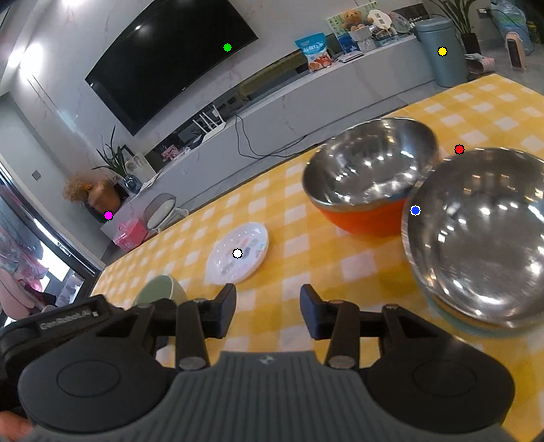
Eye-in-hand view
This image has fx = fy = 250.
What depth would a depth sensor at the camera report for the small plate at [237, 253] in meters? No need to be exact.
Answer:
0.32
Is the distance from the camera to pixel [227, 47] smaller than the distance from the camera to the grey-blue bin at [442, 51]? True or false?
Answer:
False
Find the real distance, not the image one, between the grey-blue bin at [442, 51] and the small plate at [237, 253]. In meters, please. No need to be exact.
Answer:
1.41
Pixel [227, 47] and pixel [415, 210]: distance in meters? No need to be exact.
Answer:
1.58
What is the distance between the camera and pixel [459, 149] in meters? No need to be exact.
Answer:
0.22
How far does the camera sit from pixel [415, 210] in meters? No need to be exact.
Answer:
0.13
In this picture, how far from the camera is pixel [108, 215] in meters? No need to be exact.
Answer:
2.12
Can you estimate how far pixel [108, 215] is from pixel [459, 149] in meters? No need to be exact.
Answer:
2.60
